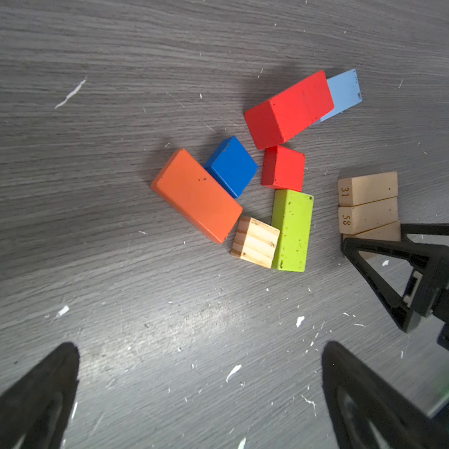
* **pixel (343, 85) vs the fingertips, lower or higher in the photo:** Higher
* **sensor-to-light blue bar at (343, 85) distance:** 21.9 cm
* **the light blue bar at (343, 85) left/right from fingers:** Right by 13.2 cm
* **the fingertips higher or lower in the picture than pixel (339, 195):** Lower
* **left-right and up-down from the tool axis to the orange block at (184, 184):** Left by 0.6 cm / up by 3.2 cm
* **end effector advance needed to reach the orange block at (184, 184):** 8.9 cm
